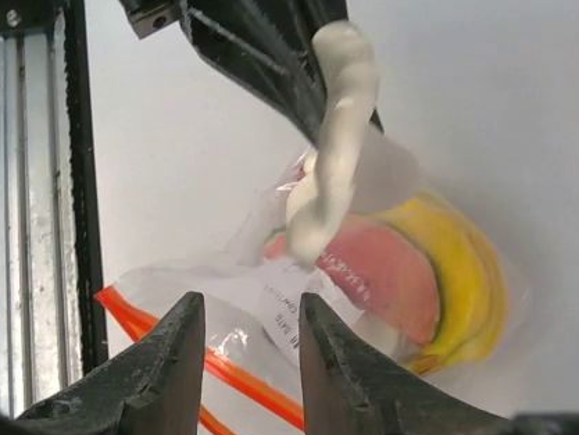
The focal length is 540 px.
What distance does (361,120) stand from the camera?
16.3 centimetres

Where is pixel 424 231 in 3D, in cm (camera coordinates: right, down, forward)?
(9.8, 1.1, 40.1)

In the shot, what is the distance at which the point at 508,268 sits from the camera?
470mm

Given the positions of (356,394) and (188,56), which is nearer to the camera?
(356,394)

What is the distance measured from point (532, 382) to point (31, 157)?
0.479m

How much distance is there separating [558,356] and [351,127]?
0.384 meters

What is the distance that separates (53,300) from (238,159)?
0.204 m

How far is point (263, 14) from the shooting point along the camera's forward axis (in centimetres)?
17.5

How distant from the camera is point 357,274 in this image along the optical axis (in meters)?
0.347

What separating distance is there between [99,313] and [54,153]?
0.516ft

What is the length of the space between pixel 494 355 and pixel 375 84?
0.350 m

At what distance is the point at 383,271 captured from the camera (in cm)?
36.7

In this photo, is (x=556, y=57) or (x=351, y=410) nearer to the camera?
(x=351, y=410)

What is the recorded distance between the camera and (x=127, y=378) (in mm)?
86

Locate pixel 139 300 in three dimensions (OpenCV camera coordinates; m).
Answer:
(-0.095, 0.053, 0.337)

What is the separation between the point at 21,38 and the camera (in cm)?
53.1

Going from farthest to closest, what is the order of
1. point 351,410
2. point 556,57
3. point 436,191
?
point 556,57 > point 436,191 > point 351,410

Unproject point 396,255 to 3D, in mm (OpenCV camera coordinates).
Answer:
(73, 26, 379)

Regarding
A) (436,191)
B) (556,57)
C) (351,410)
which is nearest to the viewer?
(351,410)

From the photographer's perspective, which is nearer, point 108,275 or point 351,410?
point 351,410

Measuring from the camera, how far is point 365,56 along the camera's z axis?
0.176 metres

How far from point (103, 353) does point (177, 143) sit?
0.199 metres

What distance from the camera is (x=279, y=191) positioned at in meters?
0.459
